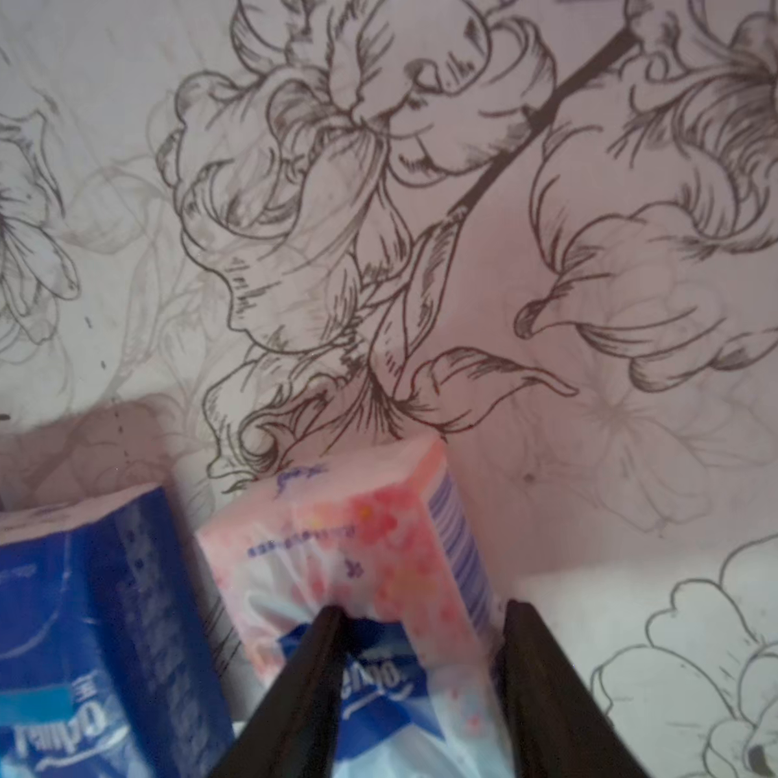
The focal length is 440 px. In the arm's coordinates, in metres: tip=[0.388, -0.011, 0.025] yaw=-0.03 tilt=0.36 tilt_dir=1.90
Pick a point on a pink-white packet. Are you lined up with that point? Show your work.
Pink-white packet: at (373, 532)
Where the gripper would land: (429, 631)
Gap right in the picture ≈ -0.010 m
Gap up in the picture ≈ 0.025 m
Picture right, in the arm's axes = (cos(yaw), sin(yaw)) = (cos(-0.03), sin(-0.03)) = (1.000, -0.030)
Picture up, in the arm's axes = (-sin(yaw), cos(yaw)) = (0.030, 1.000)
Move = gap right * picture right + gap up * picture up = -0.010 * (1.000, -0.030) + 0.025 * (0.030, 1.000) = (-0.009, 0.025) m
Target = tip + move = (0.388, -0.011) + (-0.009, 0.025) = (0.379, 0.014) m
Distance to move = sqrt((-0.009)^2 + 0.025^2) = 0.027 m
Lined up (within 0.02 m)? 0.027 >= 0.02, so no
